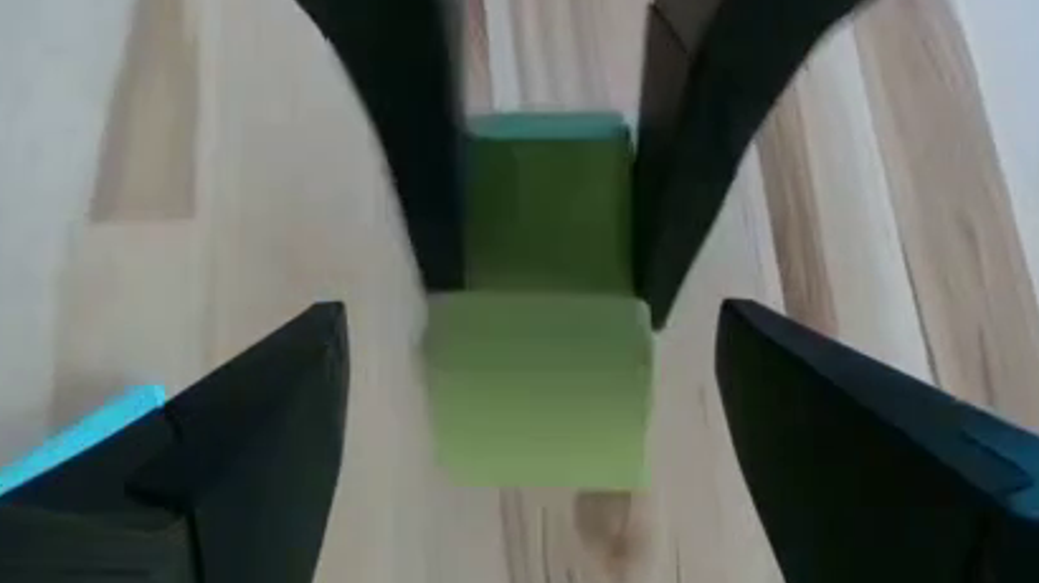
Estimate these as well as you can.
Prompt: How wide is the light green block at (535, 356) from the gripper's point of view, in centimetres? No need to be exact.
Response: Somewhere near 3 centimetres.

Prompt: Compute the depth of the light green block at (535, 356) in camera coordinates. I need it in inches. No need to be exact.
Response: The light green block at (535, 356) sits about 4 inches away.

